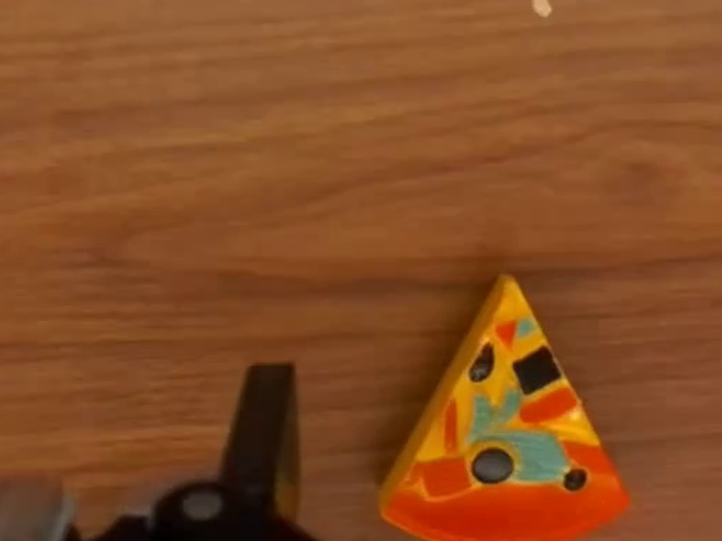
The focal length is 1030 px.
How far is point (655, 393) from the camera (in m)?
0.28
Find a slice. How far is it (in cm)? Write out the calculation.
Pixel: (499, 485)
Opposite edges: (381, 491), (572, 389)
Apparent span = √((572 − 381)² + (491 − 389)²) = 217 px
Real span ≈ 5.6 cm
Distance = focal length × real span ÷ apparent span = 1030 × 5.6 ÷ 217 = 26.6 cm
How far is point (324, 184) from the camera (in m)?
0.26
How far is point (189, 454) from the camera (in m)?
0.28
